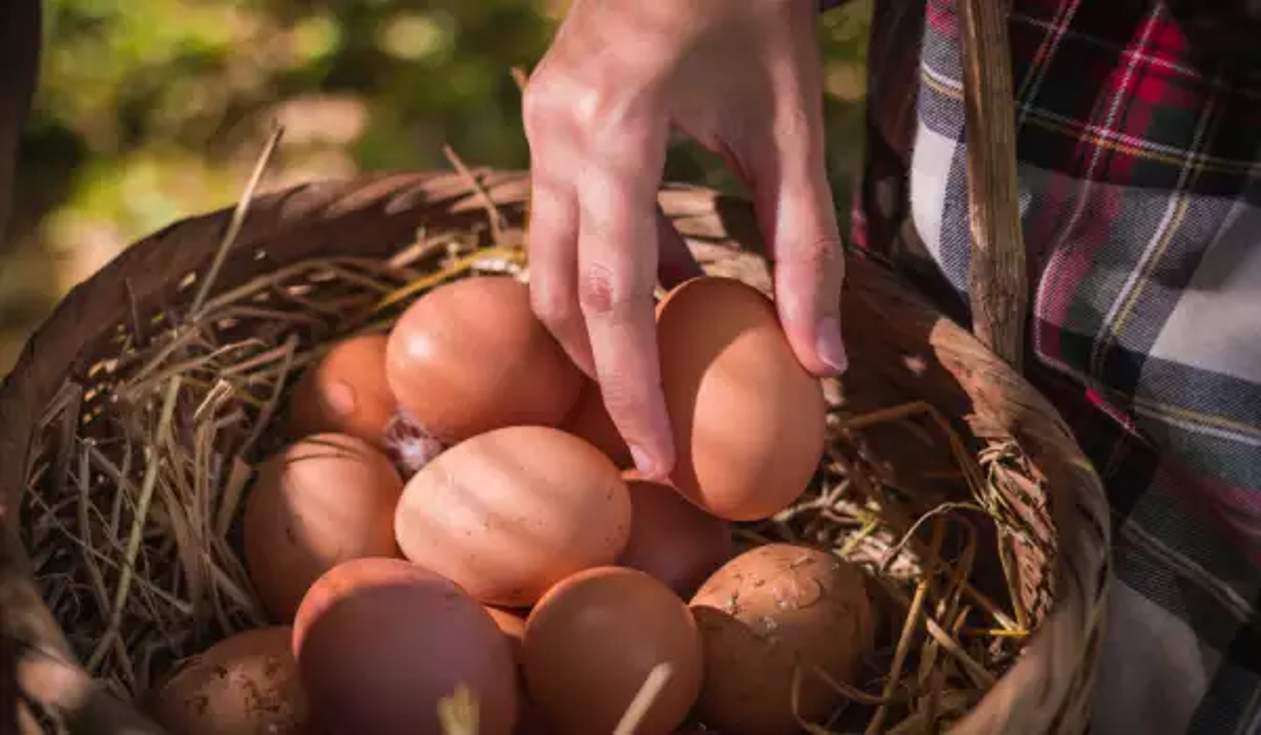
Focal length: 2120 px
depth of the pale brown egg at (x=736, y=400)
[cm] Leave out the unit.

47.6

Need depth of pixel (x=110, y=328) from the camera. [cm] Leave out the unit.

52.0

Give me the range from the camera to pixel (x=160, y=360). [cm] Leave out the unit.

52.1

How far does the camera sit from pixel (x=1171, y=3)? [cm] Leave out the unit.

48.0

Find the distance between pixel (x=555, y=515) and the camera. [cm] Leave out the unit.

47.8

